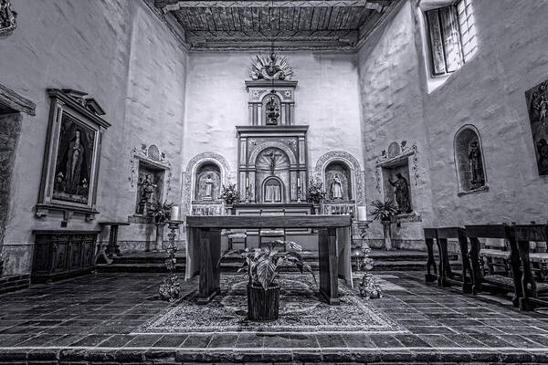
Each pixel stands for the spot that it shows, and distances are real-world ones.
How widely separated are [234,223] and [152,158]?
620 centimetres

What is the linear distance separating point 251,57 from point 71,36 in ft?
21.0

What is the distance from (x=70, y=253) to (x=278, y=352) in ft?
15.8

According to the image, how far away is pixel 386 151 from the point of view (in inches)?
352

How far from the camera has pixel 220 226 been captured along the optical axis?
11.1 feet

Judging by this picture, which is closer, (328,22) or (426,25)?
(426,25)

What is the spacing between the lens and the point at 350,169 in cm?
1008

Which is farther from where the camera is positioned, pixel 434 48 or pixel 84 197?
pixel 434 48

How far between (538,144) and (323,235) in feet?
12.9

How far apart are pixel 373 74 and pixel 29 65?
901cm

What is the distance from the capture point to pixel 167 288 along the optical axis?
3.55 metres

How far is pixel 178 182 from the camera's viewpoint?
9.88 m

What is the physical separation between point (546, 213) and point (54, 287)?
25.0ft

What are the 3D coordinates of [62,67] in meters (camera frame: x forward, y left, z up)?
(5.41, 3.92, 2.14)

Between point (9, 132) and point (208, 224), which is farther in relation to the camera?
point (9, 132)

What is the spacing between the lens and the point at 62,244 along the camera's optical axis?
16.4 ft

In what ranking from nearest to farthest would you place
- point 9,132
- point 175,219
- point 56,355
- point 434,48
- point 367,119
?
point 56,355, point 175,219, point 9,132, point 434,48, point 367,119

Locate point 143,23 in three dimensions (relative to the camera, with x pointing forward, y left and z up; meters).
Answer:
(8.47, 3.78, 4.63)

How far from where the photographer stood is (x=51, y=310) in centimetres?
307

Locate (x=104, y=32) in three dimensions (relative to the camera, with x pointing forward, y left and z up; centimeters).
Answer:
(681, 396, 351)

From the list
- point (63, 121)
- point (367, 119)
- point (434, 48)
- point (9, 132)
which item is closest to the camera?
point (9, 132)

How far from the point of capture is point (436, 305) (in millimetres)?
3242

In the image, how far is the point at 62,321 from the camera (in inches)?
106
